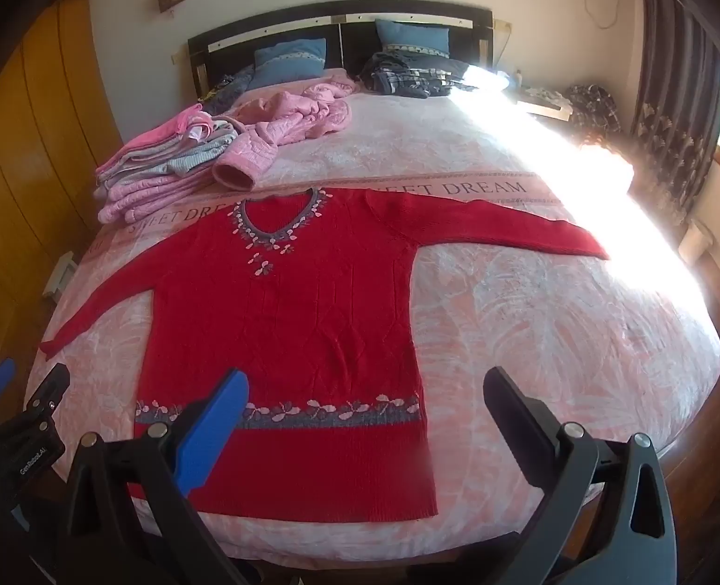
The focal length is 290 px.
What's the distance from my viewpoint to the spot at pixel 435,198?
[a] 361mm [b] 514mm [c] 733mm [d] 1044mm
[b] 514mm
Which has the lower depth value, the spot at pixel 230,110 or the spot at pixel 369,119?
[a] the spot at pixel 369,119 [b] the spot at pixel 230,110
[a] the spot at pixel 369,119
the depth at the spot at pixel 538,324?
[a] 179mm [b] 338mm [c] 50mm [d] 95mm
[b] 338mm
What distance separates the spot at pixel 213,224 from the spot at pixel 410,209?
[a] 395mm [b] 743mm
[a] 395mm
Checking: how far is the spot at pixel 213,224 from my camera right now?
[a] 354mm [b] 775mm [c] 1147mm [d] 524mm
[d] 524mm
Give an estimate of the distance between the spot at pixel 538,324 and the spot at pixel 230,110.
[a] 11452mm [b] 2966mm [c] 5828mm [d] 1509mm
[d] 1509mm
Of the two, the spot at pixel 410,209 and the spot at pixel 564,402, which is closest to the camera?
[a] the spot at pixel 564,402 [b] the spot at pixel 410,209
[a] the spot at pixel 564,402
